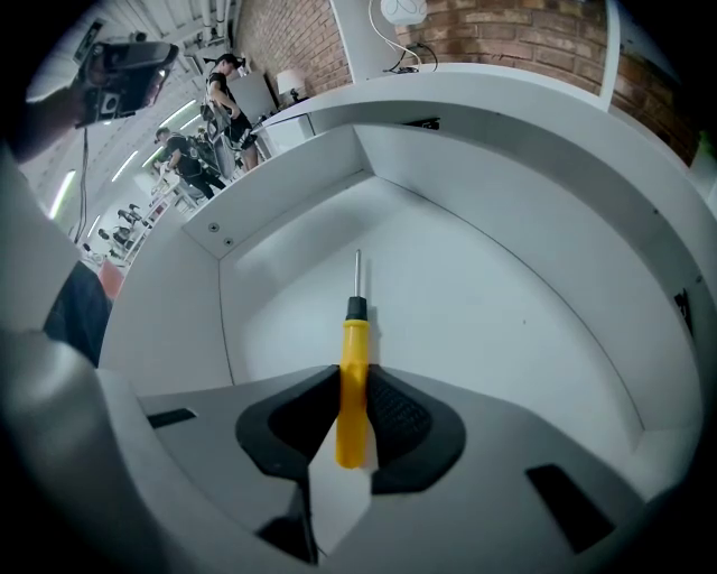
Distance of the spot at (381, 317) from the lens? 13.0 centimeters.
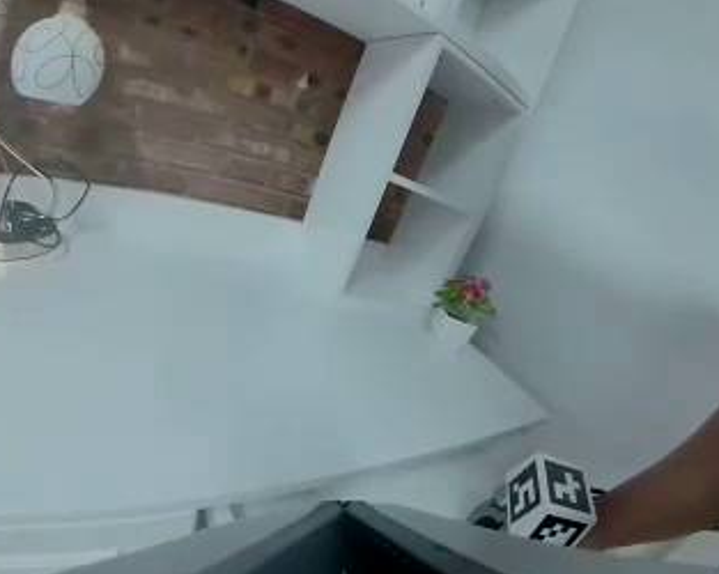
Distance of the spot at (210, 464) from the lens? 25.4 centimeters.
